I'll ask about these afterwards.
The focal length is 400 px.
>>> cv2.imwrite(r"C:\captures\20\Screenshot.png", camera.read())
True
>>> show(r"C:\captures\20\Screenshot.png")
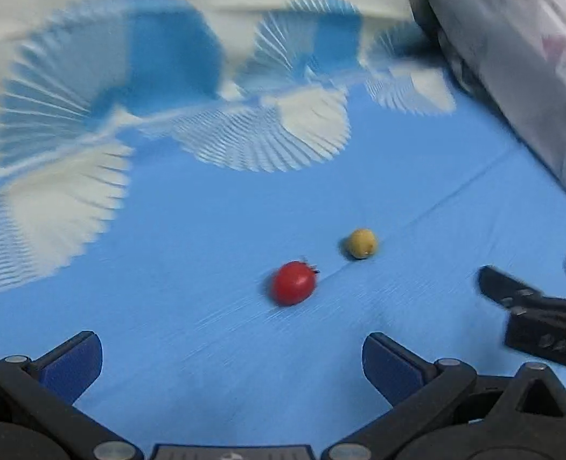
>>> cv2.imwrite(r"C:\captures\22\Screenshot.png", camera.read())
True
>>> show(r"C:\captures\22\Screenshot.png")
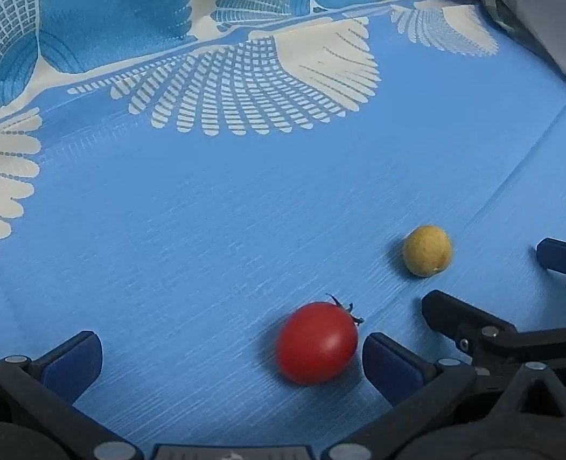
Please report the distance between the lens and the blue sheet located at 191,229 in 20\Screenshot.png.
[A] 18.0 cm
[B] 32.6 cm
[B] 32.6 cm
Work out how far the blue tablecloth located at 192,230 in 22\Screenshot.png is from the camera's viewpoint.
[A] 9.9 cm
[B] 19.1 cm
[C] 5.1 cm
[B] 19.1 cm
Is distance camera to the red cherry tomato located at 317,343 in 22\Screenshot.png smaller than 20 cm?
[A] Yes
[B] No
[A] Yes
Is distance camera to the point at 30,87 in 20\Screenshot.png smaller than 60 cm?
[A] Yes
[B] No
[A] Yes
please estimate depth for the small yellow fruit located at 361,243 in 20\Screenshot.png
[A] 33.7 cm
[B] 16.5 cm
[A] 33.7 cm
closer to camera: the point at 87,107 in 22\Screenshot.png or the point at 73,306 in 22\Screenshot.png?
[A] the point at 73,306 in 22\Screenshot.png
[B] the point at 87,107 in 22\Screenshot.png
[A] the point at 73,306 in 22\Screenshot.png
